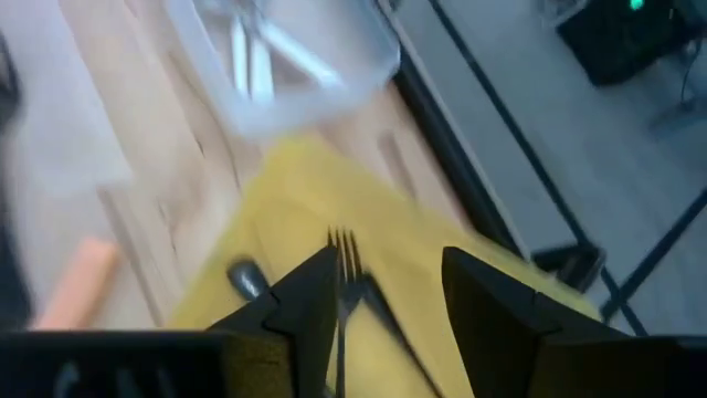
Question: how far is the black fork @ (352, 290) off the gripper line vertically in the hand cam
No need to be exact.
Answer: 90 mm down.

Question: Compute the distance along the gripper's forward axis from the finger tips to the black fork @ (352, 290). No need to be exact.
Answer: 115 mm.

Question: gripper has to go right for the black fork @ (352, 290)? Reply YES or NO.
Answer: NO.

